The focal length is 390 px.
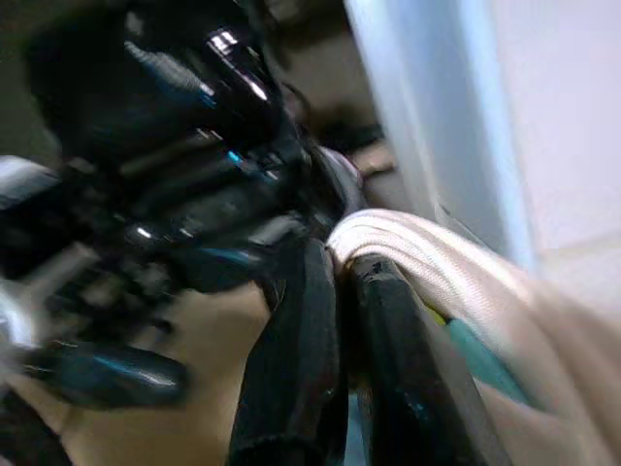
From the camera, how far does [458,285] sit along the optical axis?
8.8cm

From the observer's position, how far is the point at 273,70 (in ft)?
2.253

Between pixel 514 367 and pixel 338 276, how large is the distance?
0.040 metres

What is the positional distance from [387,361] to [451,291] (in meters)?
0.036

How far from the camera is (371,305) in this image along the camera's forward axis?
0.071m

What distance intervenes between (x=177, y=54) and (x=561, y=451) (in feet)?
2.397

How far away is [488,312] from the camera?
8.5 centimetres

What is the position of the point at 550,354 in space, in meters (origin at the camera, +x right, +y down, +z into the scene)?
(0.048, 0.025, 0.078)

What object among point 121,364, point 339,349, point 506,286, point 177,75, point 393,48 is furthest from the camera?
point 177,75

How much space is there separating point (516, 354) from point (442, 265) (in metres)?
0.023

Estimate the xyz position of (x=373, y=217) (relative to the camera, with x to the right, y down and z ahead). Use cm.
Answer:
(1.6, -0.3, 9.9)

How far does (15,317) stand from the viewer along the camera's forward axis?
0.531 feet

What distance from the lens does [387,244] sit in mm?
93

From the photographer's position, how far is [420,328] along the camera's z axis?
0.063 metres

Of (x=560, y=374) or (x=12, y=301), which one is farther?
(x=12, y=301)

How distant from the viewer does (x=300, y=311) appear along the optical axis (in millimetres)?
67

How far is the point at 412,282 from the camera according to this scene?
0.304 ft

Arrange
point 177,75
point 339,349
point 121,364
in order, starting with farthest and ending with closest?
point 177,75
point 121,364
point 339,349

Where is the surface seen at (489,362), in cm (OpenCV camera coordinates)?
(3.7, 2.8, 8.2)

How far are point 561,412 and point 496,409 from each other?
0.040 feet

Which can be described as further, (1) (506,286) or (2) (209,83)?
(2) (209,83)
